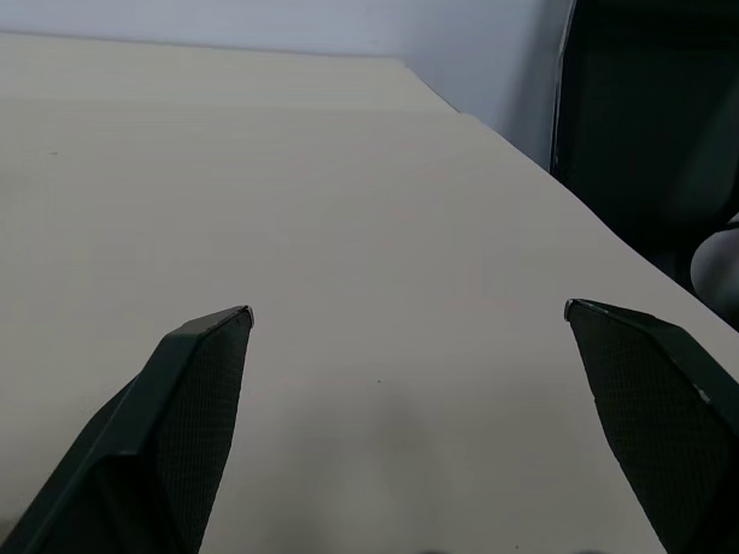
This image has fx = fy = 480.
<question>Is it the case that pixel column 132, row 514 is closer to the camera than pixel column 309, row 516? (yes/no)</question>
<answer>yes</answer>
<question>At what distance from the camera does pixel column 207, row 483 appear? Use cm.</question>
<answer>7.8 cm</answer>
<question>Depth estimate for pixel column 696, row 407, please. Use cm.</question>
<answer>6.7 cm</answer>
<question>How far into the scene is pixel column 713, row 370, counting from the camera? Use cm.</question>
<answer>7.0 cm</answer>
